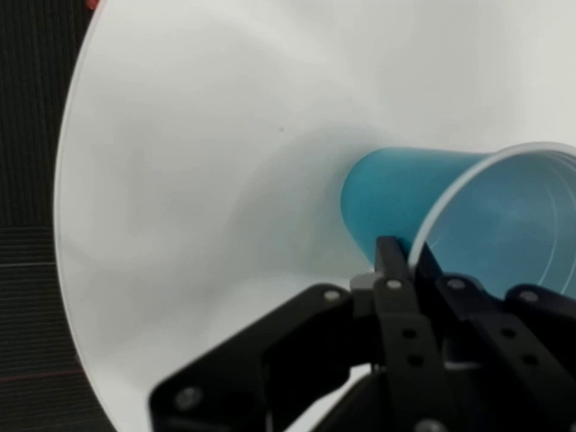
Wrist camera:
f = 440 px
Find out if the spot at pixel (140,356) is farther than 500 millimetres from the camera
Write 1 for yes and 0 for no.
0
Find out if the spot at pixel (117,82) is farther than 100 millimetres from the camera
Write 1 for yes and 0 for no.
1
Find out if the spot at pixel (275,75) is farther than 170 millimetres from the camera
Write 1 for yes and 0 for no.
1
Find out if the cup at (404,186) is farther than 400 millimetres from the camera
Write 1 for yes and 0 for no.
0
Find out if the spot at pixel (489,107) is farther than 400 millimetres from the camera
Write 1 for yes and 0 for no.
0
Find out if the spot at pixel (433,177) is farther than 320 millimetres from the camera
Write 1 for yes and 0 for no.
0
